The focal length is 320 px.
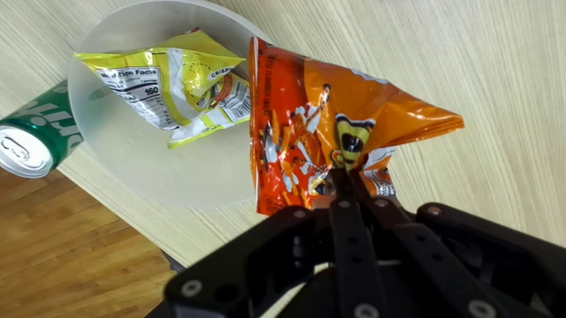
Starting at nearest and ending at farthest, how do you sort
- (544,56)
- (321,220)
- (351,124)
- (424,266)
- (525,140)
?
(424,266), (321,220), (351,124), (544,56), (525,140)

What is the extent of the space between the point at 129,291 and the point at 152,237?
1.649 metres

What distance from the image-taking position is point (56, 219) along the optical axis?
1.520 meters

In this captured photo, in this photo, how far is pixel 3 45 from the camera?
1.081ft

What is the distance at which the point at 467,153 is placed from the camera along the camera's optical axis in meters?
0.404

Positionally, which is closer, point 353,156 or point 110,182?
point 353,156

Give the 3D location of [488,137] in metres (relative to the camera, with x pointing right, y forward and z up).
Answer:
(0.245, 0.391, 0.022)

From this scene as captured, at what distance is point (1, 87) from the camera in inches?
14.03

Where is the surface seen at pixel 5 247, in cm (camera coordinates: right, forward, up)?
(-142.0, 163.5, -46.8)

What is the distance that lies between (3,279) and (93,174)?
199.8cm

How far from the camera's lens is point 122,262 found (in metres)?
1.698

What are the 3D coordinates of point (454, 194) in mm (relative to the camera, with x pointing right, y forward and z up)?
(232, 443, -54)

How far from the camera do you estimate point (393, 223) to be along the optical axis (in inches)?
4.32

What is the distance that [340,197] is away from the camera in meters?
0.128

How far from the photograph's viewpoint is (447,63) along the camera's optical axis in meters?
0.339

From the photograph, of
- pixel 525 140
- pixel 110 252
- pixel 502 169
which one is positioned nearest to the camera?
pixel 525 140

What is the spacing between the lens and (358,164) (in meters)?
0.153

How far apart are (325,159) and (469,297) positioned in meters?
0.093

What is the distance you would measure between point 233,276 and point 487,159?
420 millimetres

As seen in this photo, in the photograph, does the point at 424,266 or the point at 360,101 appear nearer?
the point at 424,266

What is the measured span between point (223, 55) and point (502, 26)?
0.273m

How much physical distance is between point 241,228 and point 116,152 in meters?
0.217

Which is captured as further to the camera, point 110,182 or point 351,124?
point 110,182
